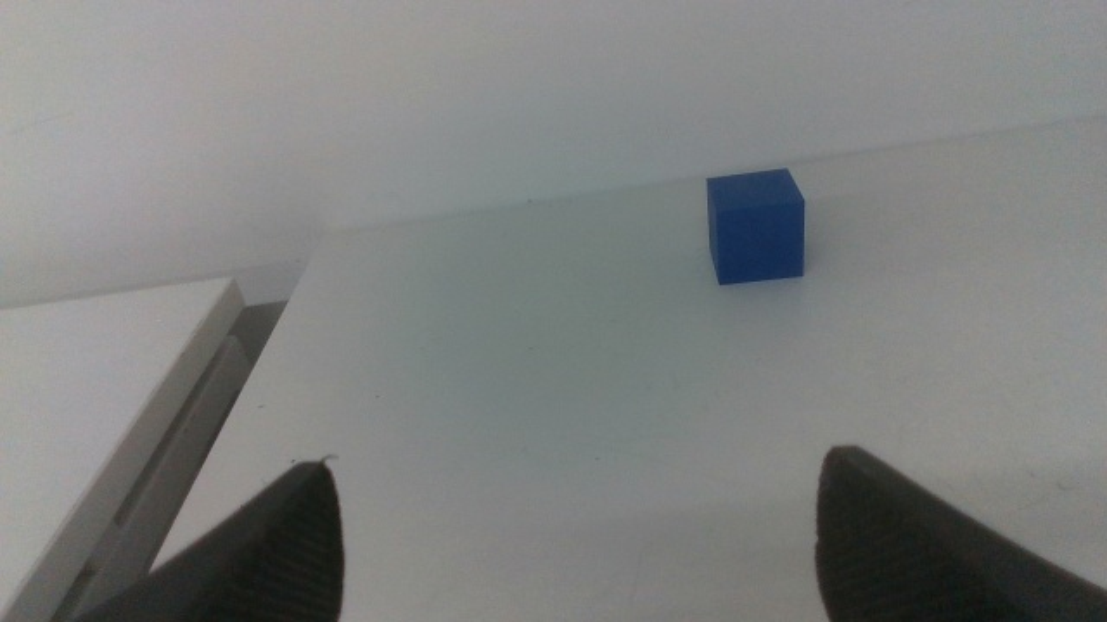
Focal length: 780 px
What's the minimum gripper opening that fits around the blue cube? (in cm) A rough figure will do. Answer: Looks like 5 centimetres.
